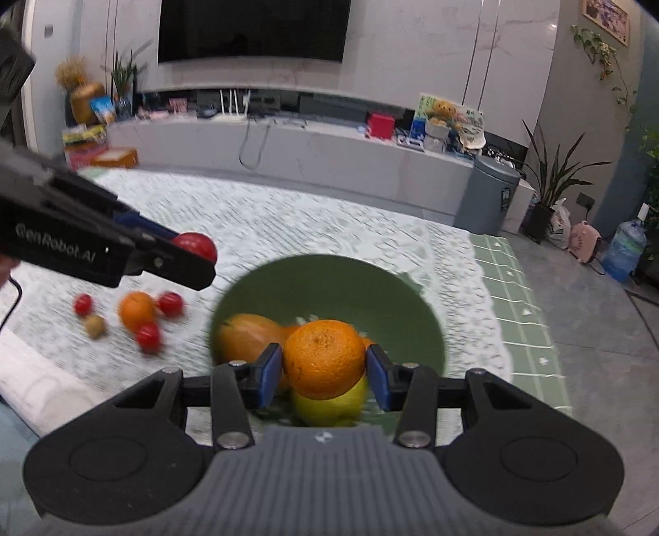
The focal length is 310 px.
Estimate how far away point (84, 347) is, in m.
0.272
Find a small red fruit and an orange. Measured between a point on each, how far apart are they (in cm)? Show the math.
Small red fruit: pixel (170, 302), depth: about 32.0 cm
Orange: pixel (323, 354), depth: about 13.6 cm
Gap in the image plane: about 17.5 cm
Depth gap = 32.0 - 13.6 = 18.4 cm
Distance = sqrt(gap in the image plane^2 + depth gap^2) = sqrt(17.5^2 + 18.4^2) = 25.4 cm
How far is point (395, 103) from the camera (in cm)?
154.3
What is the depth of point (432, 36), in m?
1.242
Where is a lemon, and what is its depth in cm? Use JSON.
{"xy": [342, 410], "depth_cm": 22.1}
